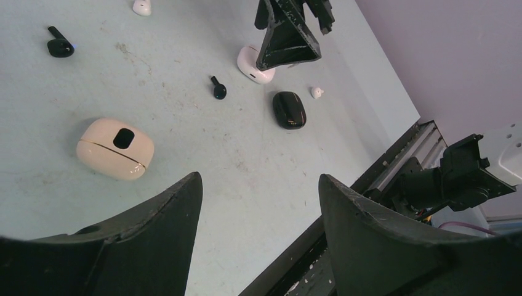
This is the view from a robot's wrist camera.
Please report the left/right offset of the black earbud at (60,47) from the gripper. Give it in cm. left 17.0
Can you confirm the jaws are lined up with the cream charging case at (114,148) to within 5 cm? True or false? False.
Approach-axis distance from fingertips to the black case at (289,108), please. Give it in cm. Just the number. 17.9
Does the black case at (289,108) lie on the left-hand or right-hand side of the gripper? right
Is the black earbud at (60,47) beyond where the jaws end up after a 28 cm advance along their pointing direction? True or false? False.
